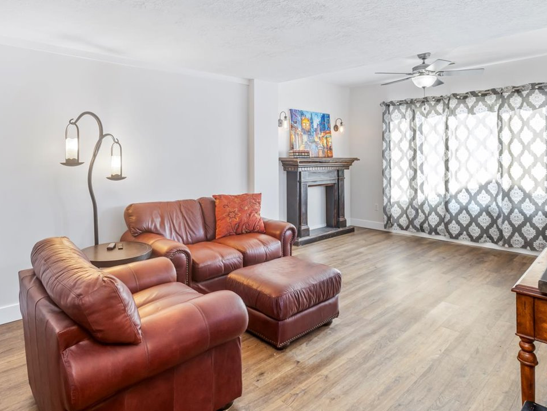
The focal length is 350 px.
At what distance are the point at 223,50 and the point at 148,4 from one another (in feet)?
3.65

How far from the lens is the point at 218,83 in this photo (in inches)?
172

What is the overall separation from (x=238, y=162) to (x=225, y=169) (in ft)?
0.75

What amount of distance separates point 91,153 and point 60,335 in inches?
99.5

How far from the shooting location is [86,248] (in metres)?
2.95

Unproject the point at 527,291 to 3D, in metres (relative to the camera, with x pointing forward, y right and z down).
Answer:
(1.42, 1.02, 0.34)

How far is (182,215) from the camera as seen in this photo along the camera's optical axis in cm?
378

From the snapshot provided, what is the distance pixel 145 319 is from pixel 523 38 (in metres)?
4.57

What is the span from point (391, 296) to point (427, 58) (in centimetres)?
286

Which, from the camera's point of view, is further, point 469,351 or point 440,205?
point 440,205

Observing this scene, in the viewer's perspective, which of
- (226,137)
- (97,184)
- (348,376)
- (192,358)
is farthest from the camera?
(226,137)

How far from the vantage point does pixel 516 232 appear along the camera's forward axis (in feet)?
16.0

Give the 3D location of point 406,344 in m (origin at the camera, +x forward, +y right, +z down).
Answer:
(2.56, 0.96, 1.00)

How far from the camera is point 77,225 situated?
11.1ft

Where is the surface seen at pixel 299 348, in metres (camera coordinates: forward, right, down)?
(2.51, 0.19, 1.01)

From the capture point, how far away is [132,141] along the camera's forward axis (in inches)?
145

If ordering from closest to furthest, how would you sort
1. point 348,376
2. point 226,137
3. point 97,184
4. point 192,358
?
point 192,358
point 348,376
point 97,184
point 226,137

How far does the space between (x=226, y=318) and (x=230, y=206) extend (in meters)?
2.33

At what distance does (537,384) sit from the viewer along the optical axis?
2047 millimetres

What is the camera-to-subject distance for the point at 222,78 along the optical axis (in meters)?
4.37

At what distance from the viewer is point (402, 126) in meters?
5.90

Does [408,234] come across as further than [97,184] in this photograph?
Yes

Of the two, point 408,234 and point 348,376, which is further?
point 408,234
